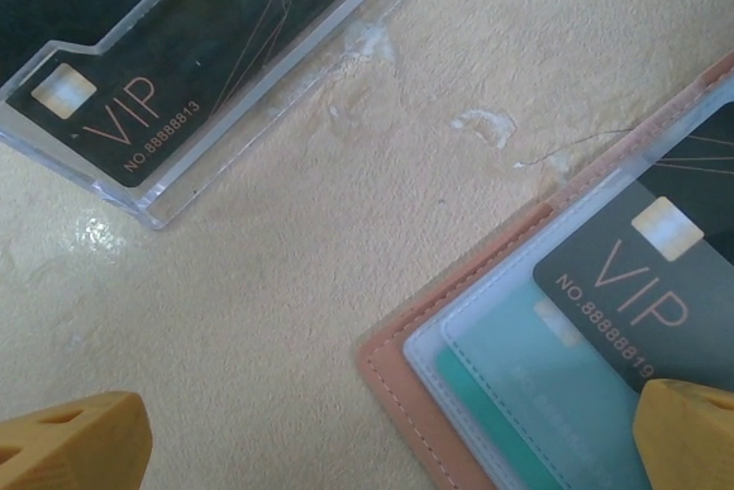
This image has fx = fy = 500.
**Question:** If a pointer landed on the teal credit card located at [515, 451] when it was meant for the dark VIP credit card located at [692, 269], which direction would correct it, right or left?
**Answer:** Right

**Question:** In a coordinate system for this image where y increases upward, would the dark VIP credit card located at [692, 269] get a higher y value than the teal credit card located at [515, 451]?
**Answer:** Yes

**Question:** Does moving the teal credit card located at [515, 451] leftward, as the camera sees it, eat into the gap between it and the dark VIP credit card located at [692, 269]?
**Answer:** No

